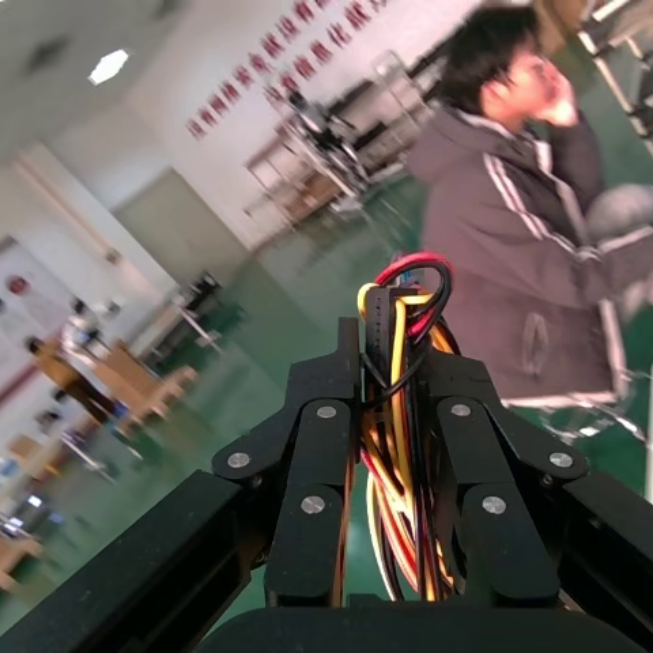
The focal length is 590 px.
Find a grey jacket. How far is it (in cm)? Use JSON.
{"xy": [514, 184], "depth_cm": 126.7}
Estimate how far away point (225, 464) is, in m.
0.106
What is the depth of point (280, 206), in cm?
814.6
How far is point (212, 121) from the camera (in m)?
7.803
